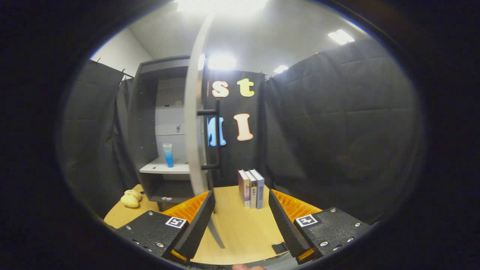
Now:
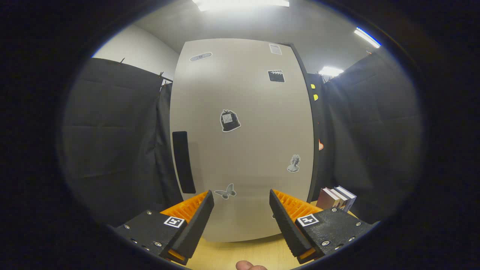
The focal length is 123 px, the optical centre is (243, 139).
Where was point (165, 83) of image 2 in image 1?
[125, 78]
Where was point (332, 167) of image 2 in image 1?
[263, 155]
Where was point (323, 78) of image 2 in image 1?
[266, 76]
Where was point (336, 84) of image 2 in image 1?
[273, 81]
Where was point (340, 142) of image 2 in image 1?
[270, 134]
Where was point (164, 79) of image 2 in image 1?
[124, 75]
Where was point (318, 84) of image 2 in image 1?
[259, 81]
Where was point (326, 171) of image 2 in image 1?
[254, 159]
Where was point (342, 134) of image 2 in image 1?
[272, 126]
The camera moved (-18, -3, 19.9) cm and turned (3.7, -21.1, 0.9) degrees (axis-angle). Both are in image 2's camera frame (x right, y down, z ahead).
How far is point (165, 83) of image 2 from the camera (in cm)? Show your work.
In image 1: (125, 78)
Lens distortion: too large to triangulate
Depth ≈ 104.1 cm
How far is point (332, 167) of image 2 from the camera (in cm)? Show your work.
In image 1: (263, 155)
Lens distortion: too large to triangulate
Depth ≈ 94.5 cm
